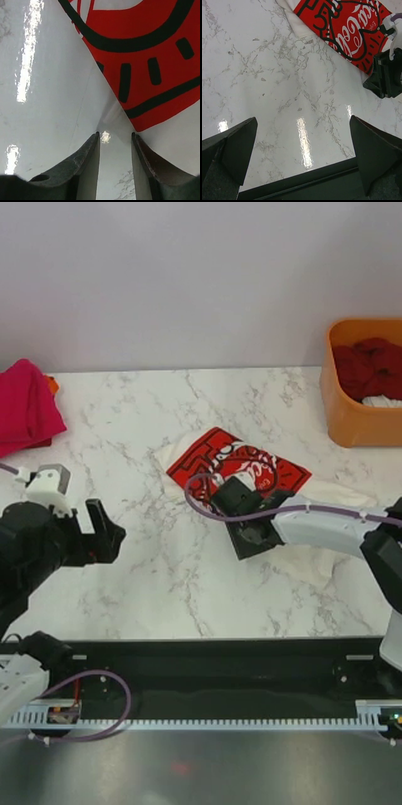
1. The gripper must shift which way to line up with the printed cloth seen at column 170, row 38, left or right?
Right.
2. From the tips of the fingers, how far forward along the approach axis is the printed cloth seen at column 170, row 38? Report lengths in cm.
2.1 centimeters.
